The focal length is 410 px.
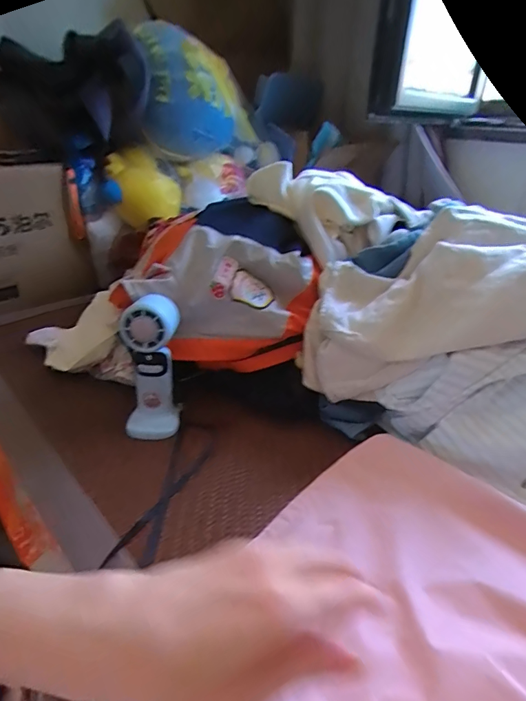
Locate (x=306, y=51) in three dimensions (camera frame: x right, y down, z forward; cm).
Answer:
(13.5, -93.4, 129.5)

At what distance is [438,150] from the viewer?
3.973 ft

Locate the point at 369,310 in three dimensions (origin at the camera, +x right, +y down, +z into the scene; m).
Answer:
(0.134, -0.050, 0.520)

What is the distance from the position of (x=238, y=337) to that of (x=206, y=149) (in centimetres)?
65.7

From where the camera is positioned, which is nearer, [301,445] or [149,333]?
[149,333]

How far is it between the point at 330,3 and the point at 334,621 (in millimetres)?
1533

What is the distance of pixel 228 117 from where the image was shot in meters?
0.989

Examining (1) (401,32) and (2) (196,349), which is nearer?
(2) (196,349)

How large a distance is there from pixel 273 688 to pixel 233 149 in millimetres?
1122

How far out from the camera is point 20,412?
648mm

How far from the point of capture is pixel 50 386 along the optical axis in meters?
0.638

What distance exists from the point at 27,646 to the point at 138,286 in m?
0.409

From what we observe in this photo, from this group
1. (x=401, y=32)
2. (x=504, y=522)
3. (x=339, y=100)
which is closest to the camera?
(x=504, y=522)

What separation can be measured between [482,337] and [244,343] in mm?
287

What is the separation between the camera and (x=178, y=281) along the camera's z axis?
552 mm

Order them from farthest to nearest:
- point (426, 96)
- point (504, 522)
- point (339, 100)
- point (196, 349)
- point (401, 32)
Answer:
point (339, 100)
point (426, 96)
point (401, 32)
point (196, 349)
point (504, 522)

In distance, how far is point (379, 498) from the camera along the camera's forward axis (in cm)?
43.9

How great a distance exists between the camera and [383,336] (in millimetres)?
493

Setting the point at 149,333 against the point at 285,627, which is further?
the point at 149,333

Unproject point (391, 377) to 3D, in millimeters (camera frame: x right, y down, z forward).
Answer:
(156, 33, 502)

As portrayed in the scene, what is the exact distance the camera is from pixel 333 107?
1365 mm

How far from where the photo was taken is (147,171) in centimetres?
94.1

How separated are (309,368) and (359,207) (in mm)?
249
